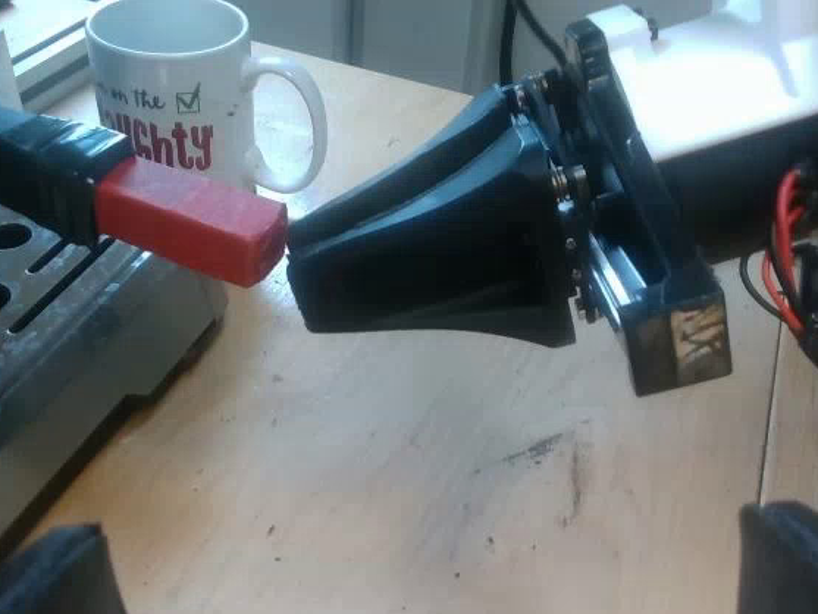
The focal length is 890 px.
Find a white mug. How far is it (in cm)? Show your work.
Location: (169, 87)
Edge pixels: (87, 49), (326, 123)
Size in pixels = sqrt((326 - 87)^2 + (123 - 49)^2) = 250 px
Physical size: about 12.2 cm
Depth = focal length * physical size / size in pixels = 890 * 12.2 / 250 = 43.4 cm
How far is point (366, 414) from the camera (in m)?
0.394
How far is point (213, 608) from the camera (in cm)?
31.7
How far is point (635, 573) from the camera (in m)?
0.342
